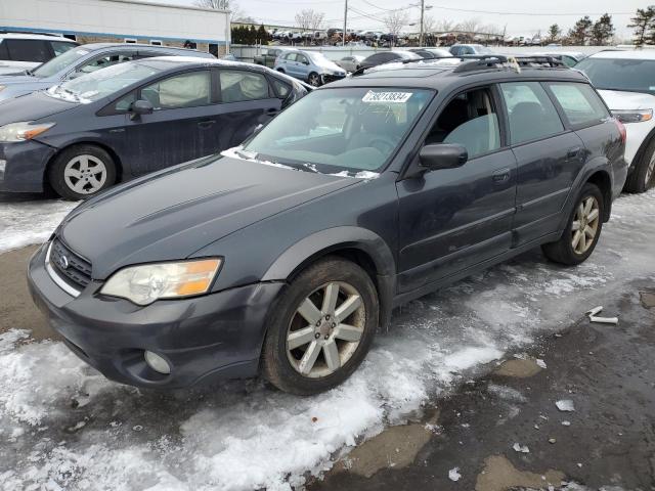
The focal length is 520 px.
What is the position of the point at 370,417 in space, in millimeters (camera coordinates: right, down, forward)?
(209, 828, 2510)

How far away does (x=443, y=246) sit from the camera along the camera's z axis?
10.1ft

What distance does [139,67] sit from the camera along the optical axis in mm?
6422

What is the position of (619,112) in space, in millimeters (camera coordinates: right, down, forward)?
(3779, -1728, 6758)

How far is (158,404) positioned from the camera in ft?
8.48

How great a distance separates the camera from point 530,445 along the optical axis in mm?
2369

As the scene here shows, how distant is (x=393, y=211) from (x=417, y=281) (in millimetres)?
503

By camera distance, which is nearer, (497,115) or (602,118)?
(497,115)

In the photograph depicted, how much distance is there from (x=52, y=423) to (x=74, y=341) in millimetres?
442

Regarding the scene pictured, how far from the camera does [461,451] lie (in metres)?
2.32

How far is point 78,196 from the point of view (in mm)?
5719

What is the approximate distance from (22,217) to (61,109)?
1228mm

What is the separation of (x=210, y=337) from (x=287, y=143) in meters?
1.66

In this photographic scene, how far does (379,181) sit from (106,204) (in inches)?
58.6

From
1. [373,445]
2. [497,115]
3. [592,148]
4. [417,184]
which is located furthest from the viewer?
[592,148]

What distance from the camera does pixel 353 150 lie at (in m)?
3.11

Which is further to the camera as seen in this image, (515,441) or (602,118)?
(602,118)

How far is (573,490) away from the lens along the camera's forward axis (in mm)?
2123

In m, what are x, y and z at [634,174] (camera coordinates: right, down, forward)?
(4.10, -0.95, 6.99)

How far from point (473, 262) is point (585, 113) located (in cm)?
192

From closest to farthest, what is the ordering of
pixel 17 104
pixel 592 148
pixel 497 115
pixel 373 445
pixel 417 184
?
pixel 373 445, pixel 417 184, pixel 497 115, pixel 592 148, pixel 17 104

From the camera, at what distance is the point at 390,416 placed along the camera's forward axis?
99.7 inches

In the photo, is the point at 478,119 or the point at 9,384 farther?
the point at 478,119
